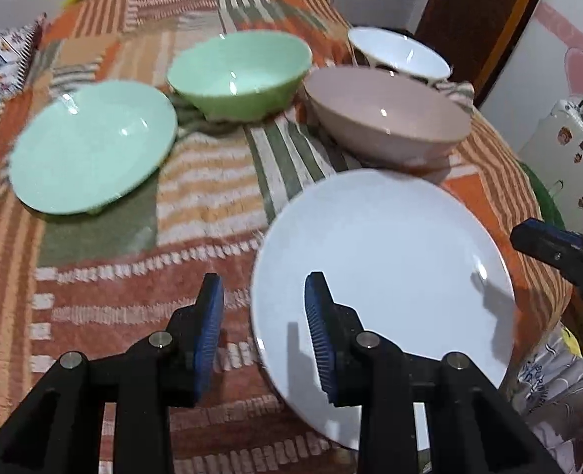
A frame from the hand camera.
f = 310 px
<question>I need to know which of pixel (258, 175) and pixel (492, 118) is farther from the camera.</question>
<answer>Pixel (492, 118) sits farther back.</answer>
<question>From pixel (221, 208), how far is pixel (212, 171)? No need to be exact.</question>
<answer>roughly 4 centimeters</answer>
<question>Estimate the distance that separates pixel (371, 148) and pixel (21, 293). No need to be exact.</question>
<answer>I'd say 30 centimeters.</answer>
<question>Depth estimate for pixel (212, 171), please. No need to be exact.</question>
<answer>About 24 centimeters from the camera.</answer>
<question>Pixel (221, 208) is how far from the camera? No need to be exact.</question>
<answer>It's 22 centimeters away.</answer>
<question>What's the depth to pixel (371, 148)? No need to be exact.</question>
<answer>It's roughly 22 centimeters from the lens.</answer>
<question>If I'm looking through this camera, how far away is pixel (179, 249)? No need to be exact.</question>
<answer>Maybe 20 centimeters.</answer>
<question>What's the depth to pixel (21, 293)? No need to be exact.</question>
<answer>Looks like 16 centimeters.</answer>
